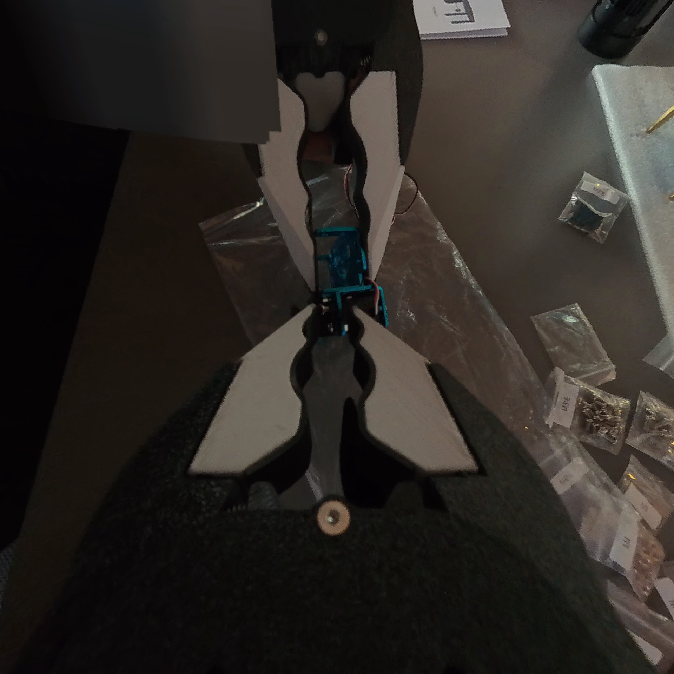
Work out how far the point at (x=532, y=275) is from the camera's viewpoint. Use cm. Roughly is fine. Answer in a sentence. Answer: The image puts the point at (x=532, y=275) at a depth of 22 centimetres.
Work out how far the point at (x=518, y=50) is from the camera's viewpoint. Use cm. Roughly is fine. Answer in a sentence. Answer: The image puts the point at (x=518, y=50) at a depth of 28 centimetres.
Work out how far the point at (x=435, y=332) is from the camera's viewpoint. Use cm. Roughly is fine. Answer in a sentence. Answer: The image puts the point at (x=435, y=332) at a depth of 21 centimetres.
